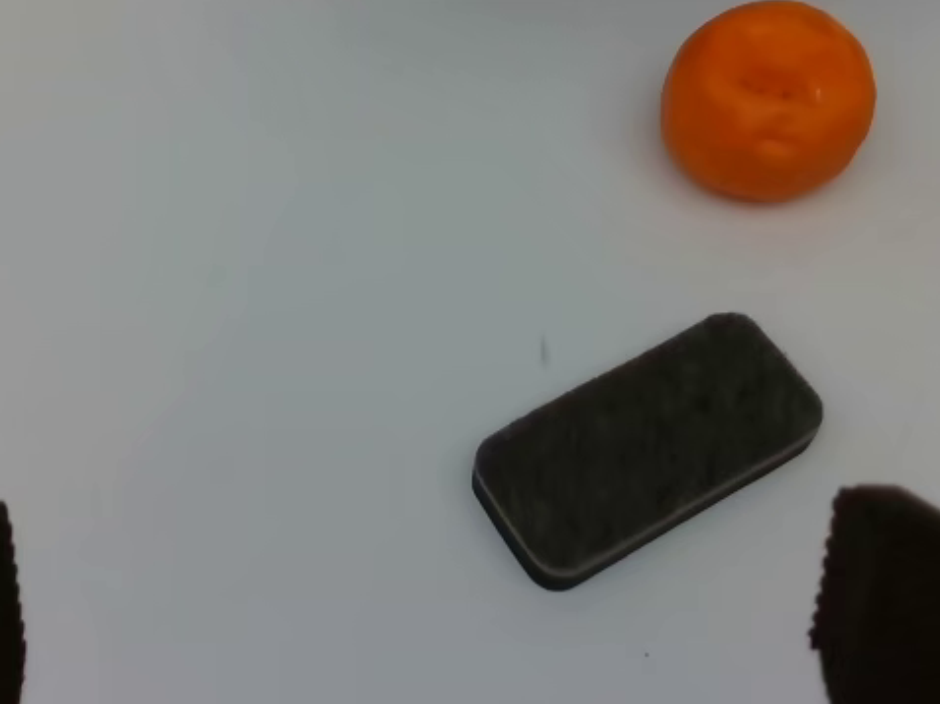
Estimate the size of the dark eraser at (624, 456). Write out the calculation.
Physical size: about 11.3 cm
Endpoints: (499, 530), (787, 361)
Apparent size = sqrt((787 - 499)^2 + (530 - 361)^2) = 334 px
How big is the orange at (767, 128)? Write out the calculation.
Physical size: about 7.4 cm
Endpoints: (767, 0), (767, 201)
Apparent size = 201 - 0 = 201 px
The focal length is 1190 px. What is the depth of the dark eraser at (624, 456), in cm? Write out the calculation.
Distance from the camera = focal length * physical size / apparent size = 1190 * 11.3 / 334 = 40.3 cm
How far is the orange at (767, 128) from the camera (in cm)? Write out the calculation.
Distance from the camera = focal length * physical size / apparent size = 1190 * 7.4 / 201 = 43.8 cm
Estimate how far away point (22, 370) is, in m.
0.41
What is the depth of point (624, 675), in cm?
35.6
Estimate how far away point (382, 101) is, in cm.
48.1
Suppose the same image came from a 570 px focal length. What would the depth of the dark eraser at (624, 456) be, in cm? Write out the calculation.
Distance from the camera = focal length * physical size / apparent size = 570 * 11.3 / 334 = 19.3 cm
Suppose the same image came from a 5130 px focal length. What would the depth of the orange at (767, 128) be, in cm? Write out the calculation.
Distance from the camera = focal length * physical size / apparent size = 5130 * 7.4 / 201 = 188.9 cm
